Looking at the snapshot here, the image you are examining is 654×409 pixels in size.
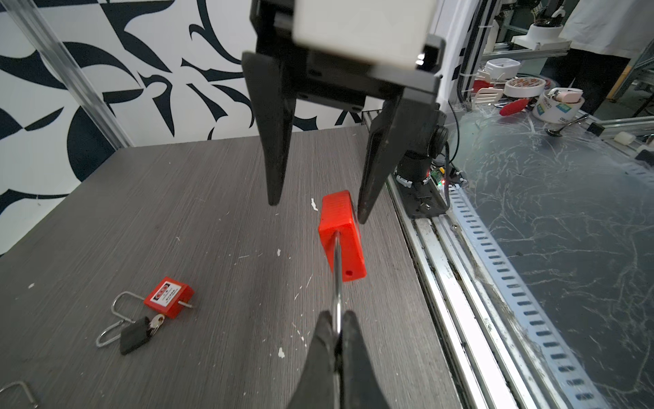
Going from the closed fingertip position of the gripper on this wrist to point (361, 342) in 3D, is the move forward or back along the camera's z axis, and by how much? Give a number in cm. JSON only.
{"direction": "back", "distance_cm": 1.8}

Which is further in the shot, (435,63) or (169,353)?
(169,353)

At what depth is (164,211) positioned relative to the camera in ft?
1.511

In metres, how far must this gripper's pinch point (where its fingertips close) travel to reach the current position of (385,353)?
0.224

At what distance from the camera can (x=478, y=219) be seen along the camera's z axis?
393 mm

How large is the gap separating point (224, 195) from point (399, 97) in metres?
0.454

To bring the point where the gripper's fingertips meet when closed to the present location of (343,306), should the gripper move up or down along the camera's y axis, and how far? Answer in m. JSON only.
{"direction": "down", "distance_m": 0.090}

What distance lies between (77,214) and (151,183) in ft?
0.443

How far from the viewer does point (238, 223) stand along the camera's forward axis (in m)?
0.425

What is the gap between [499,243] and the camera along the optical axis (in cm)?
35.8

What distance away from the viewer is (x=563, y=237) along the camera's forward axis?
1.173 feet

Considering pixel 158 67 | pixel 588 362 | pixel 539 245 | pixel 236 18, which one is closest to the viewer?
pixel 588 362

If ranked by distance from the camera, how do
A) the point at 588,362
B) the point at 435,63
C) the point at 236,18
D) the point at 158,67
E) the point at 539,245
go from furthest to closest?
the point at 158,67 → the point at 236,18 → the point at 539,245 → the point at 588,362 → the point at 435,63

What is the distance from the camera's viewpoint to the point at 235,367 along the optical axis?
268 millimetres

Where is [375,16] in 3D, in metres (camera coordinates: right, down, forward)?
(0.008, -0.035, 0.048)

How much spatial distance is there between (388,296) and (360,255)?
220mm

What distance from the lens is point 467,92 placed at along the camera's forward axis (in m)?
0.676

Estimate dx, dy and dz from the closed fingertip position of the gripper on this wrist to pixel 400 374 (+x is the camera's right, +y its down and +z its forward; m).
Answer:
(0.073, 0.136, 0.162)

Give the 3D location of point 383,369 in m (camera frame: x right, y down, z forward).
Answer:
(0.054, 0.185, 0.260)

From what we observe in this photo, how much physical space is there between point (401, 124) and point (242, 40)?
608 mm

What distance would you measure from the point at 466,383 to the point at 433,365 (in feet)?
0.111

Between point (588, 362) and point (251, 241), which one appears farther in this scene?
point (251, 241)

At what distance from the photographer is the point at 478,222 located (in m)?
0.390

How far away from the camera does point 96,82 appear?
59.1 centimetres

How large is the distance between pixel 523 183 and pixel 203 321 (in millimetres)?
590

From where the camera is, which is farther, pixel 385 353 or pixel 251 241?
pixel 251 241

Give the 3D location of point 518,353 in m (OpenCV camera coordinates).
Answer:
(0.207, 0.169, 0.259)
